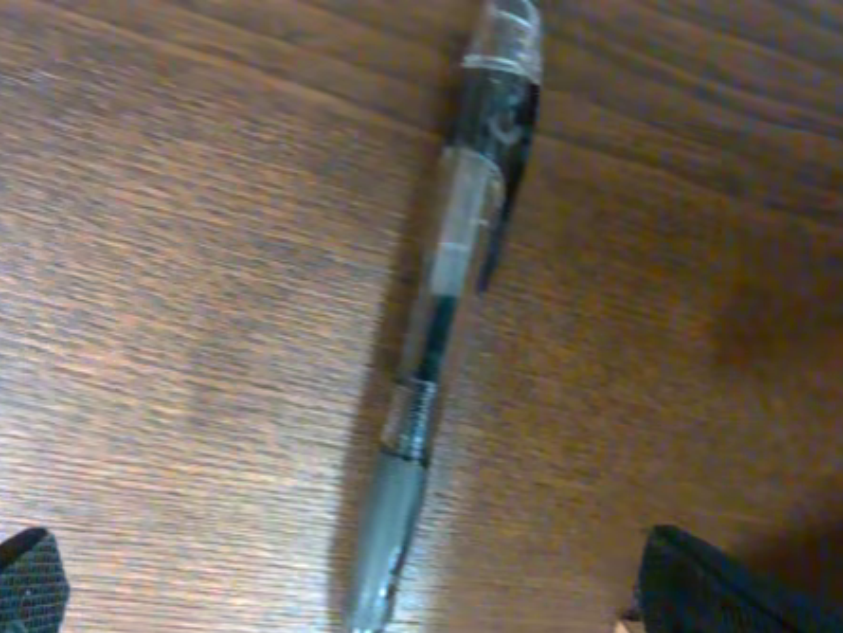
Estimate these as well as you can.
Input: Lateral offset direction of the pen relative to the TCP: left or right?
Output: right
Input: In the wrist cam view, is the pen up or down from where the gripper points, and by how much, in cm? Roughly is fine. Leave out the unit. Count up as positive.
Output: 7
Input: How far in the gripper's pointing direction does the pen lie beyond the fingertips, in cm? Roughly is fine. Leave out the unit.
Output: 4
